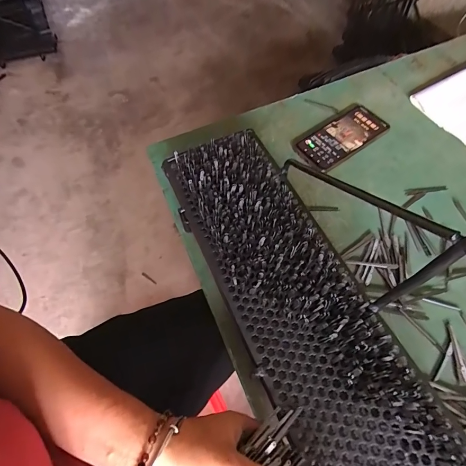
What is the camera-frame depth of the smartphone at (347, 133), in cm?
52.9
